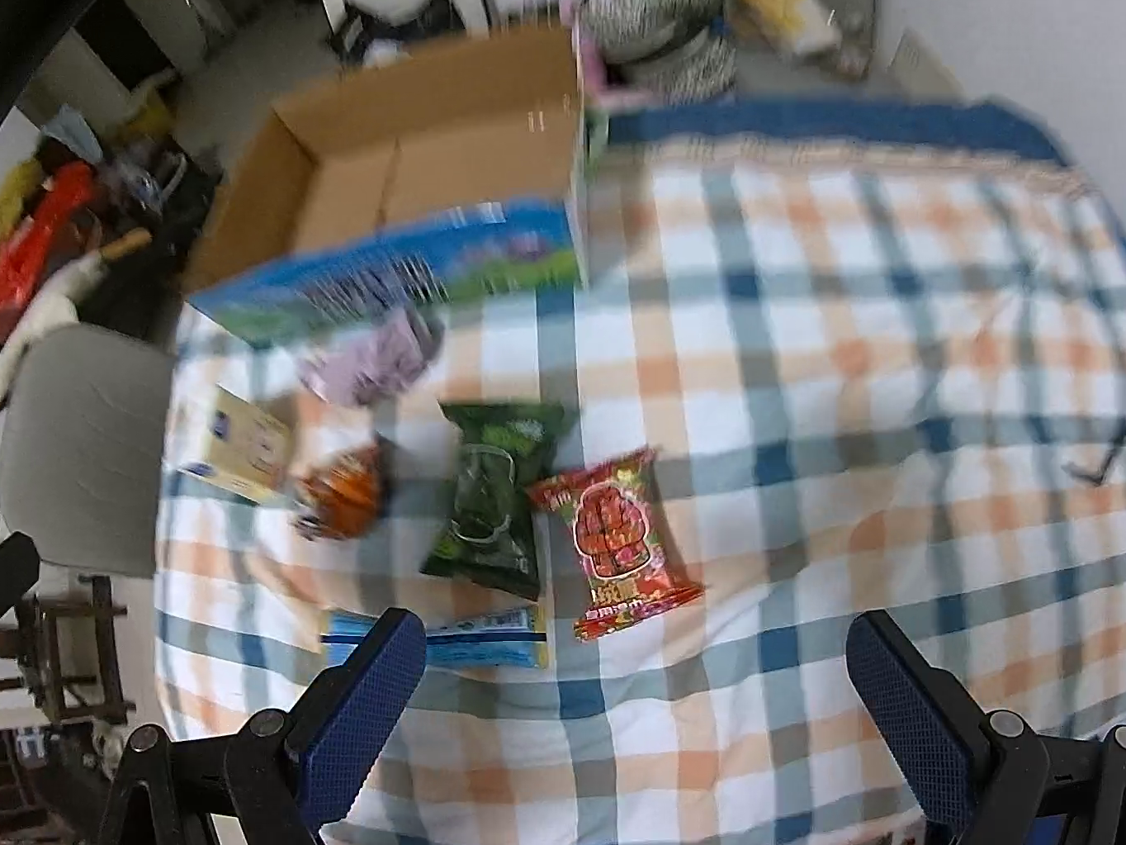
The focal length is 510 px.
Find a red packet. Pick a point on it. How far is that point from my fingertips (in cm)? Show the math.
Where the fingertips would meet: pixel (638, 608), depth ≈ 12.9 cm
Red packet: pixel (603, 500), depth ≈ 36.3 cm
Ahead = object depth - fingertip depth = 36.3 - 12.9 = 23.4 cm
Right of the fingertips ≈ -2.3 cm
Down from the fingertips ≈ -1.3 cm
Straight-line distance = √(ahead² + right² + down²) = √(23.4² + (-2.3)² + (-1.3)²) = 23.5 cm
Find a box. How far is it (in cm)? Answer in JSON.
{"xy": [232, 445], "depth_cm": 30.6}
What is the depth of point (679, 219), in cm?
41.2
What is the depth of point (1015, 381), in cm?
37.4
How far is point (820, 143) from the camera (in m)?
0.43
